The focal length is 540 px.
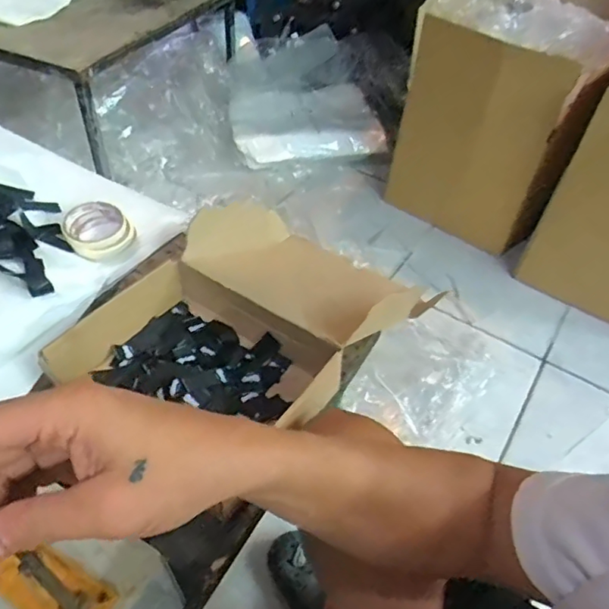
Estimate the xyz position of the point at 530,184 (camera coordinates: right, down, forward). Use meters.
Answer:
(0.643, -0.341, 1.547)

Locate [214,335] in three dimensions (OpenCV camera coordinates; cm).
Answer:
(-11.7, 4.0, 71.2)

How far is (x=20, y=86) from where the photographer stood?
165.8 cm

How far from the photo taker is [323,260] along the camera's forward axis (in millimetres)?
919

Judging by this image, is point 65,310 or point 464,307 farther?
point 464,307

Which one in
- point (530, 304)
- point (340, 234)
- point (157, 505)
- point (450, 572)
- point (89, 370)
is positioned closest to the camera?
point (157, 505)

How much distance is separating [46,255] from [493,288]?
97.3 cm

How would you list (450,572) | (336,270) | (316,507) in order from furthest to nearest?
(336,270)
(450,572)
(316,507)

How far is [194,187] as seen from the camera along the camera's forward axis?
5.088 ft

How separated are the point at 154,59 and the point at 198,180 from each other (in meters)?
0.41

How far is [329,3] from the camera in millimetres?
1995

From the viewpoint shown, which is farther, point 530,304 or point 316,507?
point 530,304

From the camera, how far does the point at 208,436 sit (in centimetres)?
27.3

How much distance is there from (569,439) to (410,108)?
109.3 centimetres

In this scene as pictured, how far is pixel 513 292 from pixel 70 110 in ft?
3.78

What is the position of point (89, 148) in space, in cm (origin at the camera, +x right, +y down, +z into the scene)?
(-54.0, -39.3, 136.9)

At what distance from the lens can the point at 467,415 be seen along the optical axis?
106.2 cm

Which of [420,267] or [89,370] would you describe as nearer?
[89,370]

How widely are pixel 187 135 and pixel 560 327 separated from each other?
1.09 m

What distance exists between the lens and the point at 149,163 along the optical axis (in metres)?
1.49

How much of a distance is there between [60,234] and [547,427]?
960 millimetres

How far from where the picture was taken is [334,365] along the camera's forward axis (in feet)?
2.04

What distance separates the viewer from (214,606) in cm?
81.6
